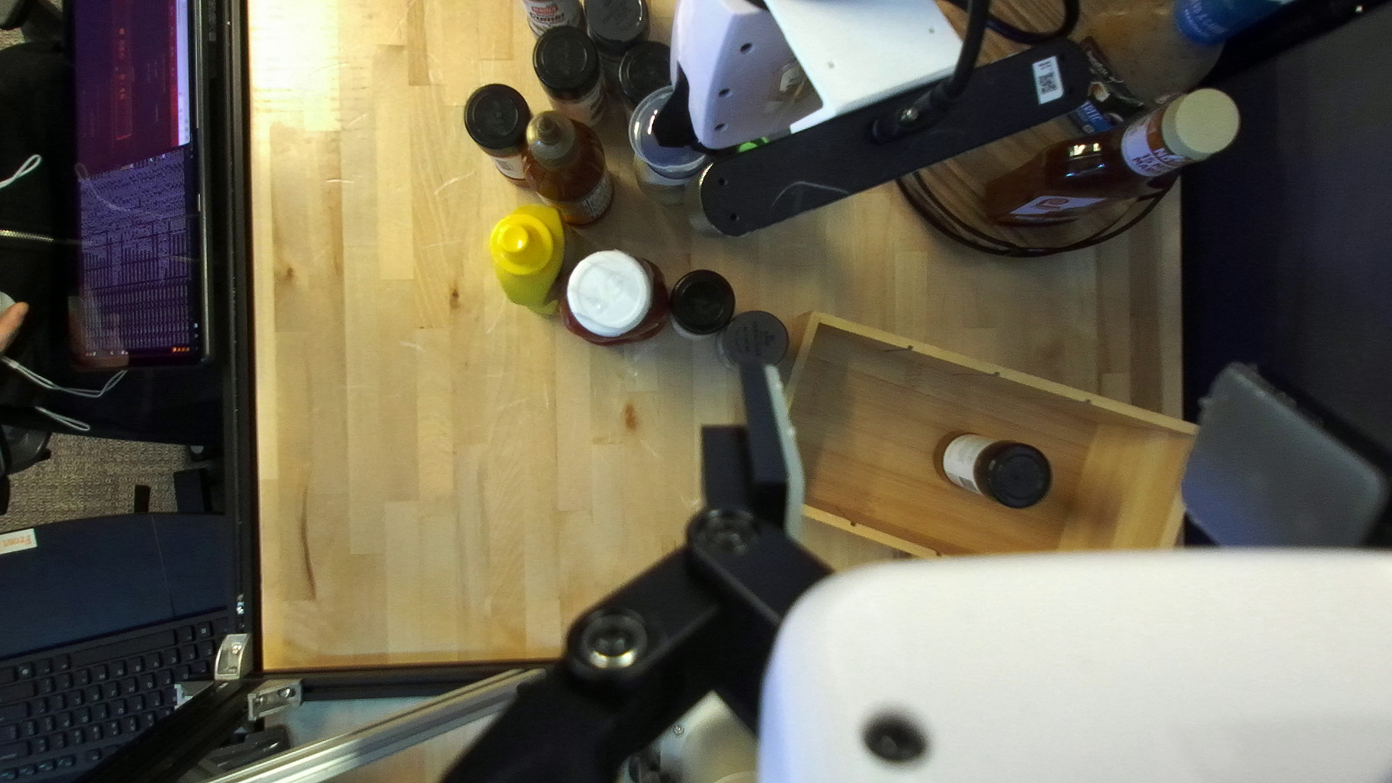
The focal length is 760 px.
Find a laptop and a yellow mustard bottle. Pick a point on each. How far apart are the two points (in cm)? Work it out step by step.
Laptop: at (118, 594), depth ≈ 81.5 cm
Yellow mustard bottle: at (529, 232), depth ≈ 48.0 cm
Offset in the image plane ≈ 60.1 cm
Depth offset = 81.5 - 48.0 = 33.5 cm
Distance = √(offset in the image plane² + depth offset²) = √(60.1² + 33.5²) = 68.8 cm
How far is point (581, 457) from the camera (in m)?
0.626
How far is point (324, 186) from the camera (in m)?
0.619
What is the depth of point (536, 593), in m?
0.627
